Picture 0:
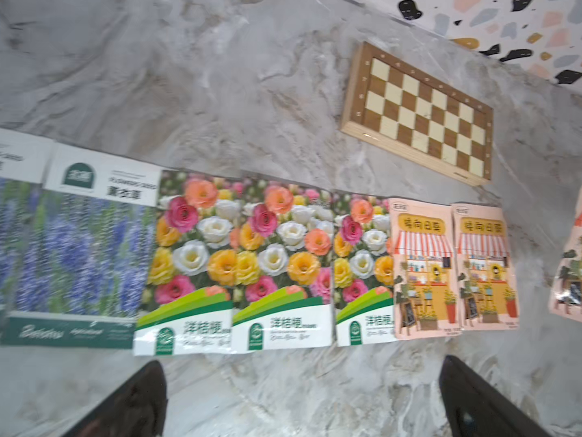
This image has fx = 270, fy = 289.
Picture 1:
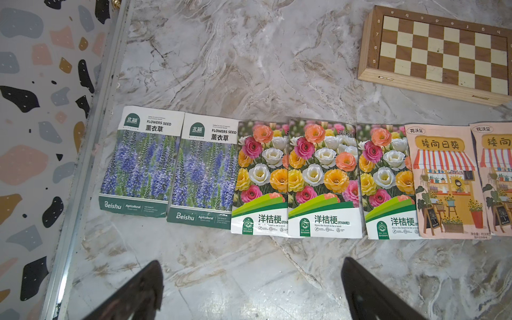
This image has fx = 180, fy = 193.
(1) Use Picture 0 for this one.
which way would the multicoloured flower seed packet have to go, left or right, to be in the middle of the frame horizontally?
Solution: right
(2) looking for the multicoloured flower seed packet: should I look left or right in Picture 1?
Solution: right
